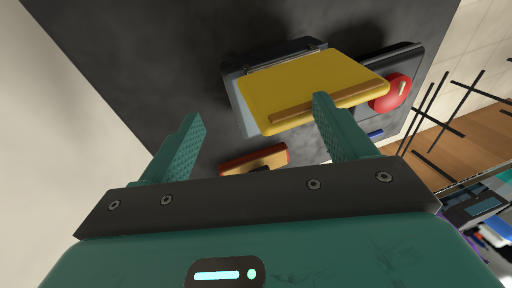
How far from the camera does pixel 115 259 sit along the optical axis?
0.169 ft

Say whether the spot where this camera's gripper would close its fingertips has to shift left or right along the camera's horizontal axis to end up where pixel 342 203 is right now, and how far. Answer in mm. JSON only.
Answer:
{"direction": "right", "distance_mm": 25}

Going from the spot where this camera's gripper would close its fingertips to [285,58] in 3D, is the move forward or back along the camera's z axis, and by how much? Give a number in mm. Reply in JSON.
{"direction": "forward", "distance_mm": 60}

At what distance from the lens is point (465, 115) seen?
2.54 meters

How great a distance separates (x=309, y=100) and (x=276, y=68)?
0.07m

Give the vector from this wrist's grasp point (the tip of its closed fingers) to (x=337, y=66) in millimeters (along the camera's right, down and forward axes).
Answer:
(81, -52, 34)

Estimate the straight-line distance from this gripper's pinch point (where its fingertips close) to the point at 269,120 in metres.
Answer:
0.01

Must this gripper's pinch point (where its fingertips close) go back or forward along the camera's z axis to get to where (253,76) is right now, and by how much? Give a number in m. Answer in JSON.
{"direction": "forward", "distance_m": 0.047}

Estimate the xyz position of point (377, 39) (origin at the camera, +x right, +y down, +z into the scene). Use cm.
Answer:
(21.4, -18.4, 33.1)

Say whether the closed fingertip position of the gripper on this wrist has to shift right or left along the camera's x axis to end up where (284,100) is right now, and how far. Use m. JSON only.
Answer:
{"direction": "right", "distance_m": 0.025}

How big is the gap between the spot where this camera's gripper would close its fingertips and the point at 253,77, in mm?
65

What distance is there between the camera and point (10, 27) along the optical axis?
45.2 cm

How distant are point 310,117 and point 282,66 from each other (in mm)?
80

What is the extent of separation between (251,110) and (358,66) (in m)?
0.11

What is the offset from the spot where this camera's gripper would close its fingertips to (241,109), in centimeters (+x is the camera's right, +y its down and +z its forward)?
(-1.9, -2.2, 10.3)

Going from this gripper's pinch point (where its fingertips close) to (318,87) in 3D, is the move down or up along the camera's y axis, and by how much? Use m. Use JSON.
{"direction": "up", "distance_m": 0.026}

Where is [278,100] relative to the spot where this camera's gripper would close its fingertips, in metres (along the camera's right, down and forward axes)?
(0.020, -0.014, 0.014)

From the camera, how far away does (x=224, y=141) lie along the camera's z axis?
37.5 centimetres

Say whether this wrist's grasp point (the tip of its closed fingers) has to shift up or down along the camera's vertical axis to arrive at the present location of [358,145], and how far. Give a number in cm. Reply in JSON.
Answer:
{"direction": "down", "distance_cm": 2.5}

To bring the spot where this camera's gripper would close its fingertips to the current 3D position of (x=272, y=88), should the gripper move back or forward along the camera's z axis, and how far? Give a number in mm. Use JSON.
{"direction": "forward", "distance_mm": 28}
